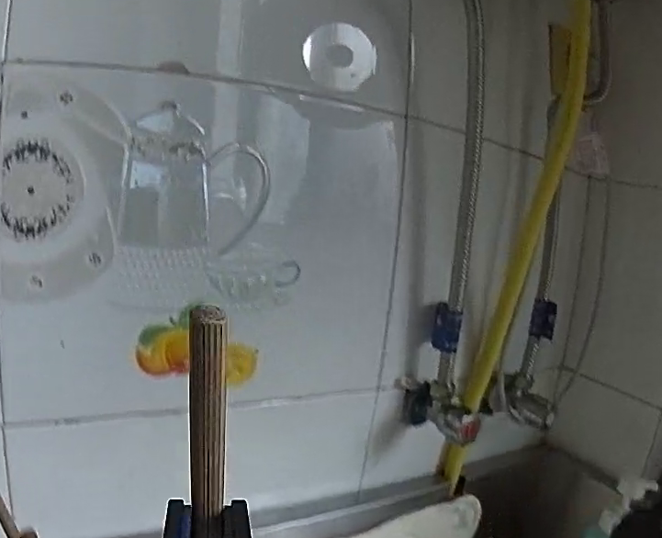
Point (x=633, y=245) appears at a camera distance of 638mm.
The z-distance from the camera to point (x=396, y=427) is 553mm.
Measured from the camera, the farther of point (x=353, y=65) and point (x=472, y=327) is point (x=472, y=327).
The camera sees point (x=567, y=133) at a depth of 495mm.
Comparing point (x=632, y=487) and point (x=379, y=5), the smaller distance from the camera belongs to point (x=379, y=5).
